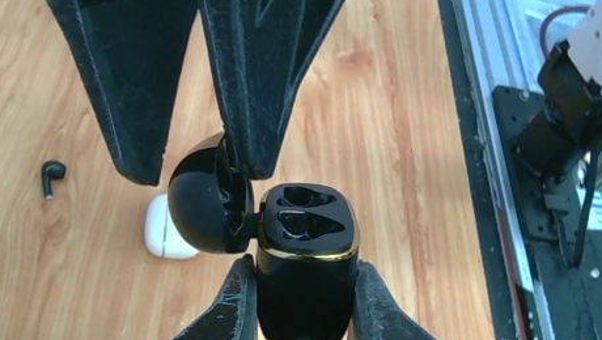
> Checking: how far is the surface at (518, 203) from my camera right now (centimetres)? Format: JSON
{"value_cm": 55.2}
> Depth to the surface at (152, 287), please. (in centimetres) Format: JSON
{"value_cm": 42.5}
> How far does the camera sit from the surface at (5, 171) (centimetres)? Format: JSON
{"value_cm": 45.2}
